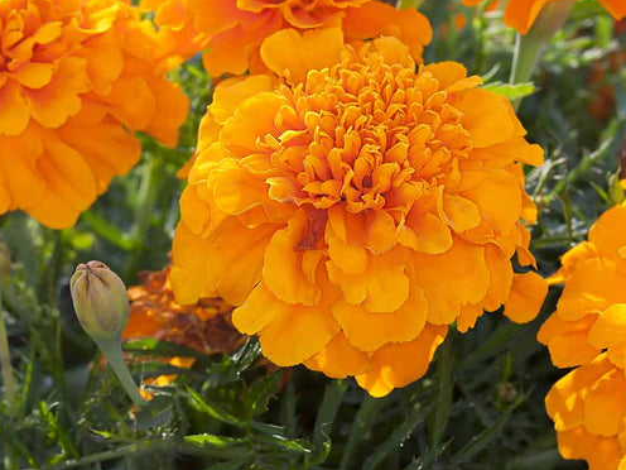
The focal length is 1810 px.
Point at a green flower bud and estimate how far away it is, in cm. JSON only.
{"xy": [100, 301], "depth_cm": 30.7}
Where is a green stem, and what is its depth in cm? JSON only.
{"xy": [1, 340], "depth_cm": 33.9}
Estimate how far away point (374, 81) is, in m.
0.309
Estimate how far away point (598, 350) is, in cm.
31.7
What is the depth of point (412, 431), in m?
0.331
